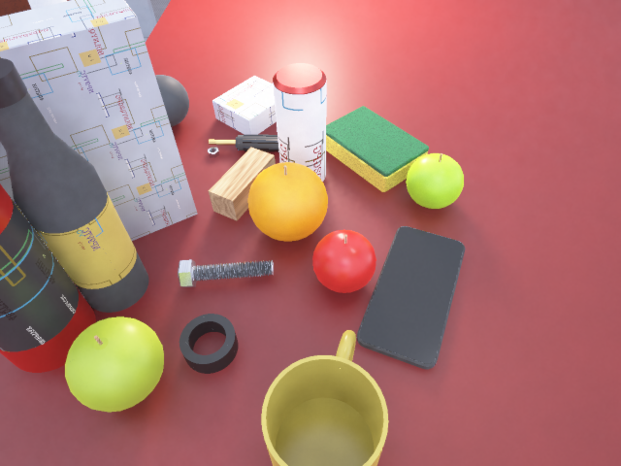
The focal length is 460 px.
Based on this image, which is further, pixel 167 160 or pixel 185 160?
pixel 185 160

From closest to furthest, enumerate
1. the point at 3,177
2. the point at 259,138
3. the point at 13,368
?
the point at 3,177, the point at 13,368, the point at 259,138

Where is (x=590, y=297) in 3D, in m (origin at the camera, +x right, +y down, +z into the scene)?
(0.264, 0.061, 0.431)

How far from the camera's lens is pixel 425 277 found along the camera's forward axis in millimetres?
440

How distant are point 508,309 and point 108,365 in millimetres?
345

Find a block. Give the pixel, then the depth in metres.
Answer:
(239, 183), 0.497 metres

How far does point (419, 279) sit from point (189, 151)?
332mm

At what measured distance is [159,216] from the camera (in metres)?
0.485

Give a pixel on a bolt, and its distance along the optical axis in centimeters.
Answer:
[220,271], 43.8 centimeters

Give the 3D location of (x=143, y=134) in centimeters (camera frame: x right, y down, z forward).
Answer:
(-15.1, -8.9, 41.2)

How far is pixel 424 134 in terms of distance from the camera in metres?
0.596

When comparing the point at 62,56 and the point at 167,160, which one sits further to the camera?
the point at 167,160

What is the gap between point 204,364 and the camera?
14.82 inches

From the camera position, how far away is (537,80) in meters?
0.674

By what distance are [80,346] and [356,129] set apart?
14.86 inches

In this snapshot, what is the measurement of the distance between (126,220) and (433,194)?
317 mm

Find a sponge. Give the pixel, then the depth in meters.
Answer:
(374,148), 0.532 meters

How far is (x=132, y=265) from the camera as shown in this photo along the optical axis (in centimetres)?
41.4

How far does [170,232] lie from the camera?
1.624 ft

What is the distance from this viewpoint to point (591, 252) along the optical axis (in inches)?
18.30
